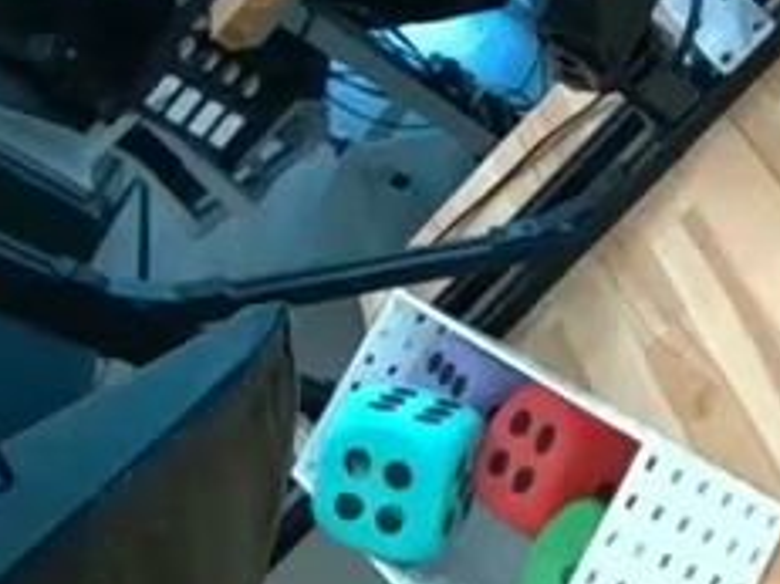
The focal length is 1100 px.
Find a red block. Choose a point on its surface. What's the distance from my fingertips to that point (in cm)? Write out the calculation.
Where the fingertips would meet: pixel (661, 367), depth ≈ 10.9 cm
Red block: pixel (552, 457), depth ≈ 60.3 cm
Ahead = object depth − fingertip depth = 60.3 − 10.9 = 49.4 cm
Right of the fingertips ≈ -1.2 cm
Down from the fingertips ≈ 13.3 cm
Distance = √(ahead² + right² + down²) = √(49.4² + (-1.2)² + 13.3²) = 51.2 cm
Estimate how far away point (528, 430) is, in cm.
63.3
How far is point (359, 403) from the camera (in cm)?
63.9
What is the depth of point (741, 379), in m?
0.660
